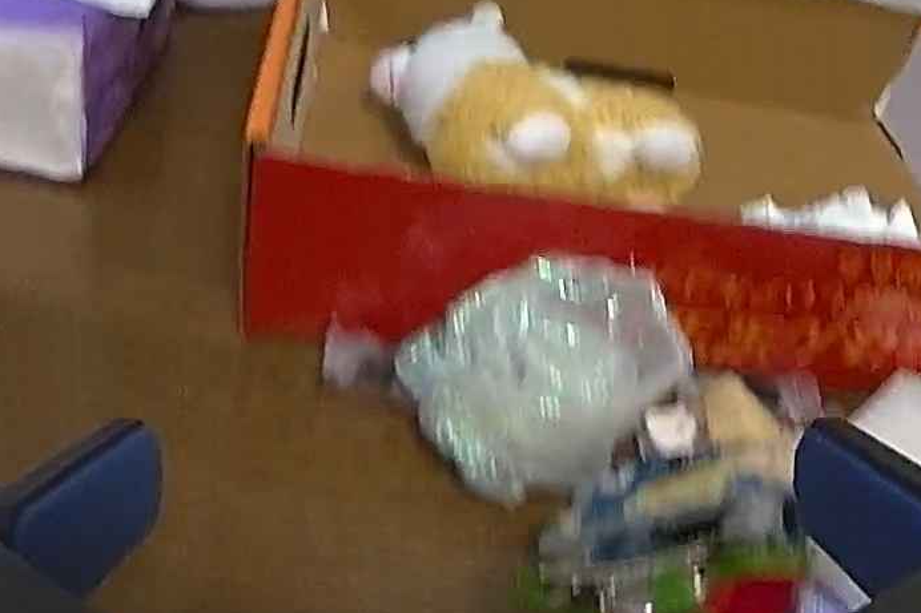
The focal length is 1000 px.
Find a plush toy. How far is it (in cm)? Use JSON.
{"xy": [489, 115], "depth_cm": 35.3}
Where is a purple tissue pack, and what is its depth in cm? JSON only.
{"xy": [16, 79], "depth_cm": 33.0}
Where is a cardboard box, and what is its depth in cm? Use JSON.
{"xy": [807, 97], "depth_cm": 52.9}
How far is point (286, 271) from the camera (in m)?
0.29
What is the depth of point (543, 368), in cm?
25.9
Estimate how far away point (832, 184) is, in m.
0.47
